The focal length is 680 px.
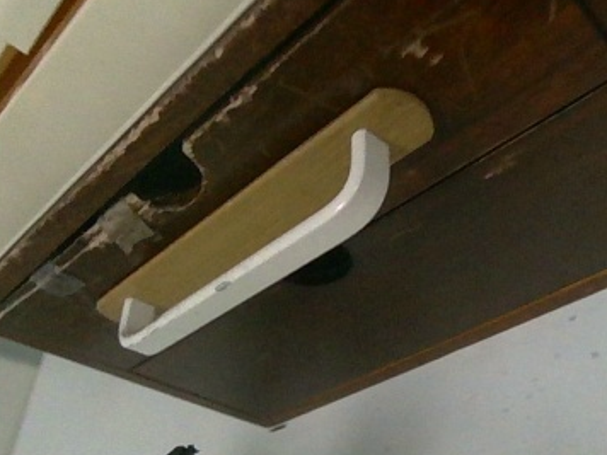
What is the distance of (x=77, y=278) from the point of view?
1.085 feet

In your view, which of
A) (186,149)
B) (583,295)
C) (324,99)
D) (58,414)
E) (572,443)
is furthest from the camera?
(58,414)

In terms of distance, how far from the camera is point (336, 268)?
0.31 metres

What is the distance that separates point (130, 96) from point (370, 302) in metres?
0.15

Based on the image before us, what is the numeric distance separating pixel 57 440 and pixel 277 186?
2.002ft

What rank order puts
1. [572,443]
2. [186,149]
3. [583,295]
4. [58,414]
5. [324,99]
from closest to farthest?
[324,99]
[186,149]
[572,443]
[583,295]
[58,414]

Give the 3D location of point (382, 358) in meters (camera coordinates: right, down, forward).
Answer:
(0.046, 0.076, 0.384)

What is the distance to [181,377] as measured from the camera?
1.350 ft

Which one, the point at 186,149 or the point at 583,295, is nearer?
the point at 186,149

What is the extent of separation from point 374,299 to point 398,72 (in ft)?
0.46

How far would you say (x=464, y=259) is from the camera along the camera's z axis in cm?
30.2

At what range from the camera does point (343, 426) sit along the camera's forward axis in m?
0.42

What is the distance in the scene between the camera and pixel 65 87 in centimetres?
24.5

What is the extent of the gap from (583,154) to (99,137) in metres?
0.18

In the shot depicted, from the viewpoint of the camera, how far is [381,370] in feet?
1.31

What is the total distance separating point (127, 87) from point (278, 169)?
57mm

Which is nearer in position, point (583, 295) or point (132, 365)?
point (583, 295)

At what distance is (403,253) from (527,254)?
0.186ft

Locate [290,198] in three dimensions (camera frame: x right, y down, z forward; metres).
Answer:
(-0.004, -0.011, 0.266)

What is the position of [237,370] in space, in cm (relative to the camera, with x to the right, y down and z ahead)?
(-3.9, 8.5, 40.4)

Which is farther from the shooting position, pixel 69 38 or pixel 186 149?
pixel 186 149

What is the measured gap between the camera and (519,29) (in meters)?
0.20

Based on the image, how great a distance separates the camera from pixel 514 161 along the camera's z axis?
24.8cm
